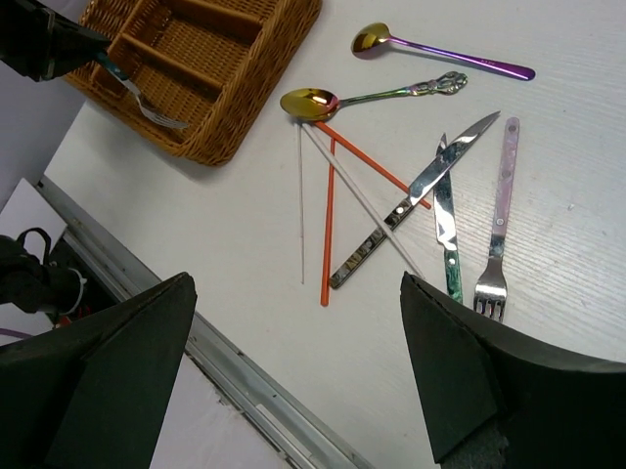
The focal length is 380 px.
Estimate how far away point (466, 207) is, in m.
0.360
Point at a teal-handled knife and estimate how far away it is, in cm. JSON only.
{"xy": [442, 191], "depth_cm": 37.1}
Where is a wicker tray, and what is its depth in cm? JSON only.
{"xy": [207, 59], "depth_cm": 55.0}
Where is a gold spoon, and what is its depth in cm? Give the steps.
Location: (305, 103)
Edges: (281, 108), (463, 87)
Size in pixels = √((463 - 281)² + (108 - 87)²) = 183 px
Physical size ≈ 19.8 cm
Distance from the camera = focal length × physical size / size in pixels = 380 × 19.8 / 183 = 41.1 cm
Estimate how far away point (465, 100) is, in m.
0.384
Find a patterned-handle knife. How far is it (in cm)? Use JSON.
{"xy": [455, 150], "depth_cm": 37.3}
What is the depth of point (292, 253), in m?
0.427
